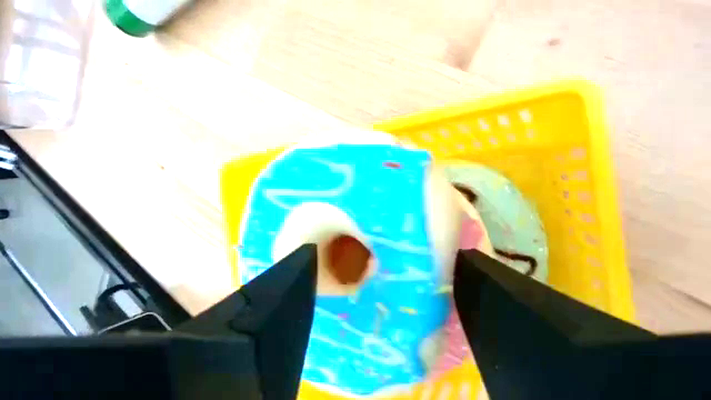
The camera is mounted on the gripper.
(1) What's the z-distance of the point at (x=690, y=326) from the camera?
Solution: 136 mm
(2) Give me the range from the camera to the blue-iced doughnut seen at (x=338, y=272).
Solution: 105 mm
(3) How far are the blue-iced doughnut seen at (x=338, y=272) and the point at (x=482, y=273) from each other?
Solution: 41 mm
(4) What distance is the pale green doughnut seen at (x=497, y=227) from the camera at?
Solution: 135 mm
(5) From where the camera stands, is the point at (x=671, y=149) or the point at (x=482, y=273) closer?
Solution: the point at (x=482, y=273)
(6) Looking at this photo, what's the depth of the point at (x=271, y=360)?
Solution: 65 mm
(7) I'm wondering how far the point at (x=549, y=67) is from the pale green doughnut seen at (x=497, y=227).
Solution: 75 mm
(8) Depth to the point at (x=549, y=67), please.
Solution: 153 mm
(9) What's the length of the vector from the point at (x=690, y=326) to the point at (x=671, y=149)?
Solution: 68 mm
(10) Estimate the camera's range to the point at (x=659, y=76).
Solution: 136 mm
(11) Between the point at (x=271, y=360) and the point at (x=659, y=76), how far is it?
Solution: 167 mm
